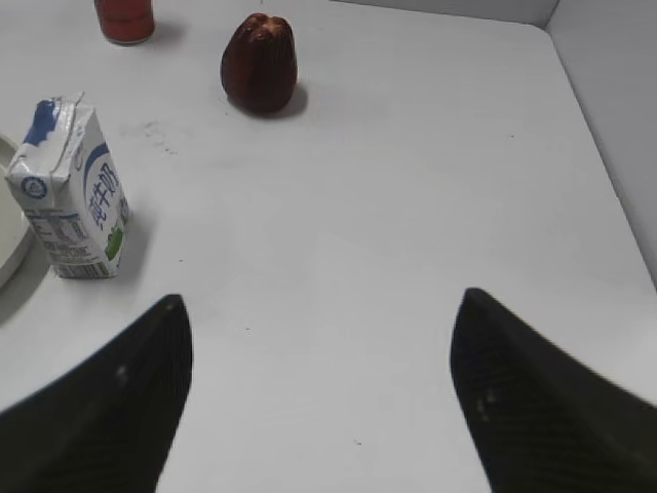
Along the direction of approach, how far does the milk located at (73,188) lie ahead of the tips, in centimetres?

18.8 cm.

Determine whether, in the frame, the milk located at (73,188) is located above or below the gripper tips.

Above.

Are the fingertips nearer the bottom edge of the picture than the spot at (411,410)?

No.

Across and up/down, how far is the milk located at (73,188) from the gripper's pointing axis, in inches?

Left by 5.8 in, then down by 1.2 in.

